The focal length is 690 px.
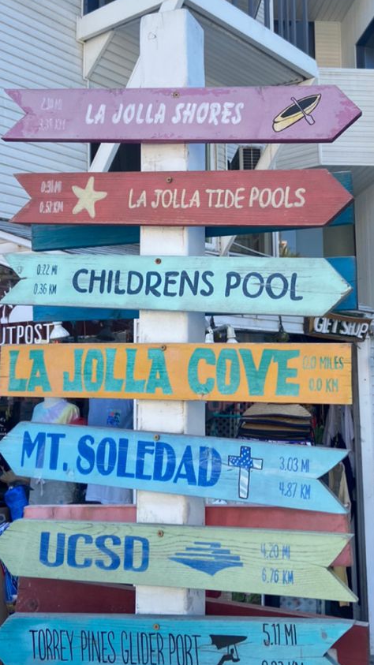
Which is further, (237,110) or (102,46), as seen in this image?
(102,46)

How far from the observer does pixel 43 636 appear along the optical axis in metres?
2.85

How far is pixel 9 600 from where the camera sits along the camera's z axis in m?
4.48

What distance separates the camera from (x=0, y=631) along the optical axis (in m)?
2.89

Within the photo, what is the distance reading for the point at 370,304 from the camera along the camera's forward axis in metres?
12.4

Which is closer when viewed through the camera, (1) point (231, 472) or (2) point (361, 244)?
(1) point (231, 472)

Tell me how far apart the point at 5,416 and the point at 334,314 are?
112 inches

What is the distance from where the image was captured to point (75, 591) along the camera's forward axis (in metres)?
3.11

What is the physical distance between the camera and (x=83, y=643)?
9.17 ft

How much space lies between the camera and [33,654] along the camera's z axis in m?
2.85

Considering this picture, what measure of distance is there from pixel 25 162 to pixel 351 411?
12.9ft

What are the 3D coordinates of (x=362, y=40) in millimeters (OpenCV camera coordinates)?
(3357, -5586, 12789)

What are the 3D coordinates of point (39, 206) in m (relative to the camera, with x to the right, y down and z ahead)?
(-0.64, -0.54, 2.98)

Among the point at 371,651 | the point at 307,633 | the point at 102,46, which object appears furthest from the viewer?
the point at 102,46

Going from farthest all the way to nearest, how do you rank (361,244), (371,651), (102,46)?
(361,244)
(102,46)
(371,651)

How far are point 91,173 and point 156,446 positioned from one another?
1.20 meters

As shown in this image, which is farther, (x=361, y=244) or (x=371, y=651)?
(x=361, y=244)

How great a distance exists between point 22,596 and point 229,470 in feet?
3.68

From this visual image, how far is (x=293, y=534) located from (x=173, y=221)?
1.32 metres

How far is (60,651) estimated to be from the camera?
9.26 ft

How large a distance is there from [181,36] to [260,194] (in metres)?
0.81

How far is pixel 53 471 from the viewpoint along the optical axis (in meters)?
2.89

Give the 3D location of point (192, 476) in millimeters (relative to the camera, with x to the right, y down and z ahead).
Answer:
(21, 555, 2711)
